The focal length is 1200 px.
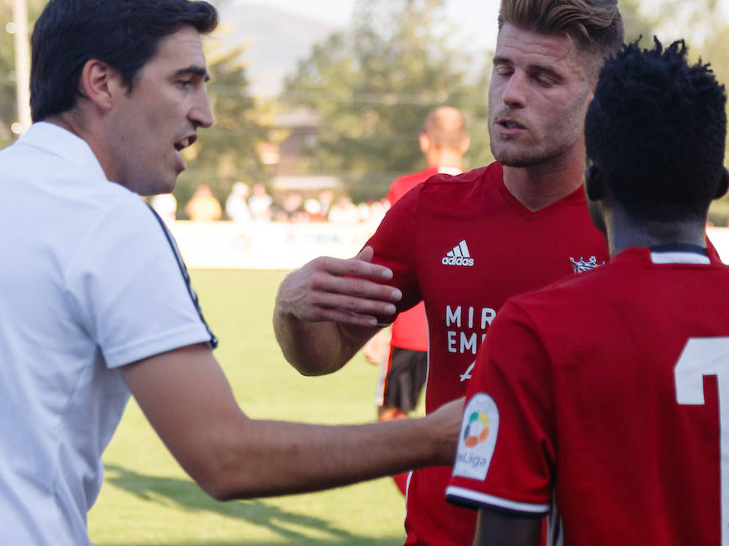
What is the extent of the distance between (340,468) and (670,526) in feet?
2.00

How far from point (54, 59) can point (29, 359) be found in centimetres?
68

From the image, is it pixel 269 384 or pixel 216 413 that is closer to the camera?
pixel 216 413

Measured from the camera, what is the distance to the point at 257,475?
2.20 m

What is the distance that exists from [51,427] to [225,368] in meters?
11.2

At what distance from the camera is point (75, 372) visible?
2.15 meters

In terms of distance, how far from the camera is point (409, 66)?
2851 inches

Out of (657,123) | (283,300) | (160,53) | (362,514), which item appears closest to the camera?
(657,123)

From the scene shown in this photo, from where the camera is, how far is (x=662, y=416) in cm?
201

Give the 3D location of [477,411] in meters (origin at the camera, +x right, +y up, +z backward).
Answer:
(0.19, -0.24, -2.06)

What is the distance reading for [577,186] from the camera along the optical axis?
3372mm

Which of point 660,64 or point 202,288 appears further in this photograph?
point 202,288

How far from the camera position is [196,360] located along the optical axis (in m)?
2.13

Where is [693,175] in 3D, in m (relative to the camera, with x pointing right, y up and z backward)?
(0.57, 0.17, -2.10)

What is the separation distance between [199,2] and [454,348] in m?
1.21

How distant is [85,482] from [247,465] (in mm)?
320

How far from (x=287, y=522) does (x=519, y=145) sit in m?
4.66

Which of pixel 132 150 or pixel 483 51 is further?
pixel 483 51

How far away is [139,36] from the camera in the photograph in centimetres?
244

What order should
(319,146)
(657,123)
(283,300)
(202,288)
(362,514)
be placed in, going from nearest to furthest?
(657,123)
(283,300)
(362,514)
(202,288)
(319,146)

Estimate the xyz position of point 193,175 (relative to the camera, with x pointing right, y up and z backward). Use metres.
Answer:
(-8.14, 4.66, -56.97)

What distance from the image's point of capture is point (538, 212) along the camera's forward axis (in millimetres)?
3343

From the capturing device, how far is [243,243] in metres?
29.4
